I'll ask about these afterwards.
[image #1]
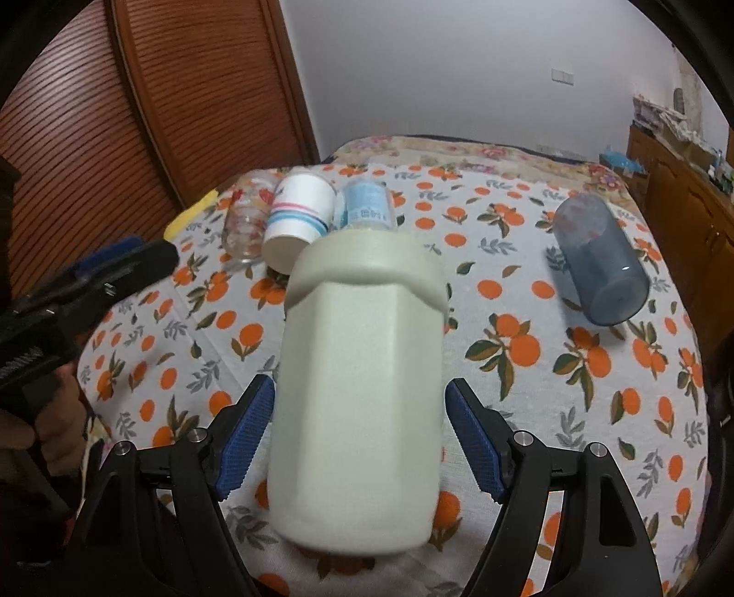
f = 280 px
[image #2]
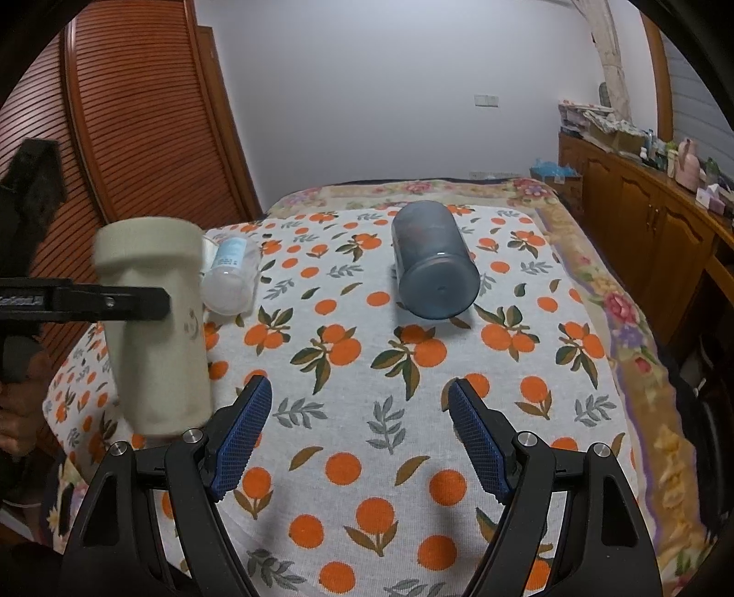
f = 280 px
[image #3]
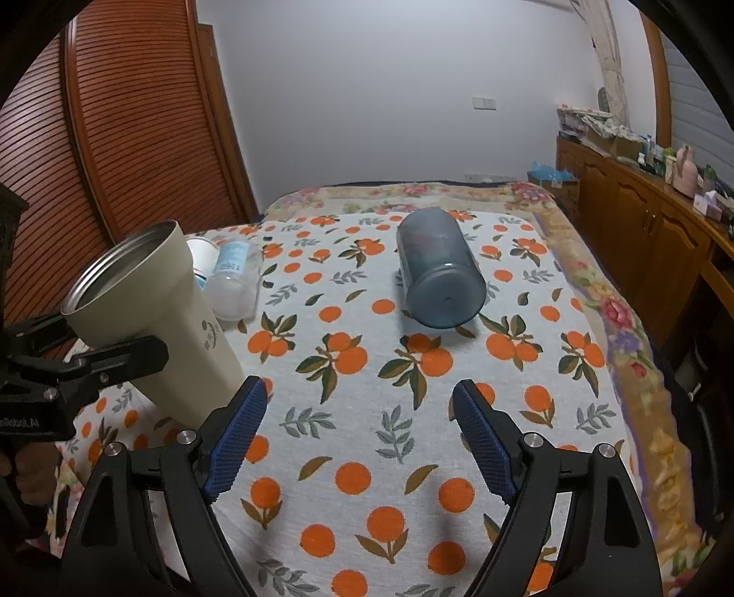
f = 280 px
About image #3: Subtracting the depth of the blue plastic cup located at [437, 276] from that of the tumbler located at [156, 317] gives -85 millimeters.
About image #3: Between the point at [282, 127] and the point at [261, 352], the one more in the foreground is the point at [261, 352].
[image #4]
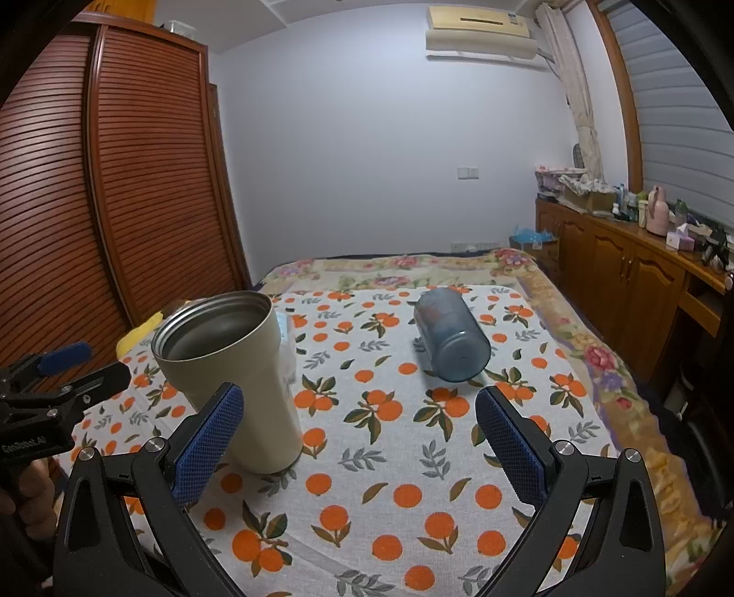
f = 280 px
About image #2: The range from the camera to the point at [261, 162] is 2129 millimeters.
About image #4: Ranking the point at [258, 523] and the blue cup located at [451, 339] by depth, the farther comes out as the blue cup located at [451, 339].
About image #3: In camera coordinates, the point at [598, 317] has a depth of 510 millimeters.
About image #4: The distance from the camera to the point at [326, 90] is 1762 millimeters.
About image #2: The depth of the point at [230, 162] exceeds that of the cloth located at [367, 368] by 982 millimeters.
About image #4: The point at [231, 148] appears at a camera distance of 2019 millimeters.
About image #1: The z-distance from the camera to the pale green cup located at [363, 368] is 101 millimeters.
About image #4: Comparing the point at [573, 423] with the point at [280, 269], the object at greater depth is the point at [280, 269].
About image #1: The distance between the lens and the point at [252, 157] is 940 millimeters.
